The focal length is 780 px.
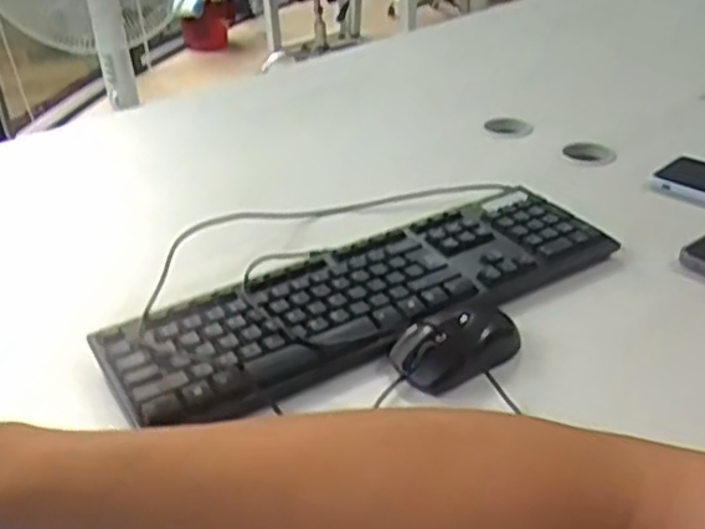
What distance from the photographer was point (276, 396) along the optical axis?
53.7 cm

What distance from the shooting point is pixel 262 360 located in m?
0.56

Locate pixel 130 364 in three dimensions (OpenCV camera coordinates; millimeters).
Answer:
(-162, 73, 576)

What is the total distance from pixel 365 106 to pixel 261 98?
33.1 cm

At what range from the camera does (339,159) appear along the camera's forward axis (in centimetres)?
147.8

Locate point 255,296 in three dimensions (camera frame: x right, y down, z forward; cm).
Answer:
(-7.9, 2.6, 64.0)

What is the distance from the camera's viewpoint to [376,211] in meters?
0.83

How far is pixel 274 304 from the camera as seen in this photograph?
62.5 centimetres

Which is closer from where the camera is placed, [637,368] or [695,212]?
[637,368]

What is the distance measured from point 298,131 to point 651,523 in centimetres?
132.4

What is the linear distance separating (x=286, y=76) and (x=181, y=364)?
3.304 feet

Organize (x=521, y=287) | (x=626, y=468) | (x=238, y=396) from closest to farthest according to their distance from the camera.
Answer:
(x=626, y=468) → (x=238, y=396) → (x=521, y=287)

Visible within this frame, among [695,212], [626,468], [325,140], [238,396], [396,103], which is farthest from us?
[325,140]

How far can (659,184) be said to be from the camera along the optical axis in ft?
2.62

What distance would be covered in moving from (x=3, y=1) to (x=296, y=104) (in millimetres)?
581

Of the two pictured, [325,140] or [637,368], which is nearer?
[637,368]

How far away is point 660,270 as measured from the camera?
0.67 metres

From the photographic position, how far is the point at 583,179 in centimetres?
91.3

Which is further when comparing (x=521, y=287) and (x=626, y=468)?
(x=521, y=287)

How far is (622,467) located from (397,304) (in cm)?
35.1

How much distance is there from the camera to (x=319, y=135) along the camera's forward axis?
147.8cm

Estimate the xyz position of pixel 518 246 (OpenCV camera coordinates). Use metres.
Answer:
(0.148, -0.016, 0.694)

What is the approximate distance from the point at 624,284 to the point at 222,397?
0.36 m
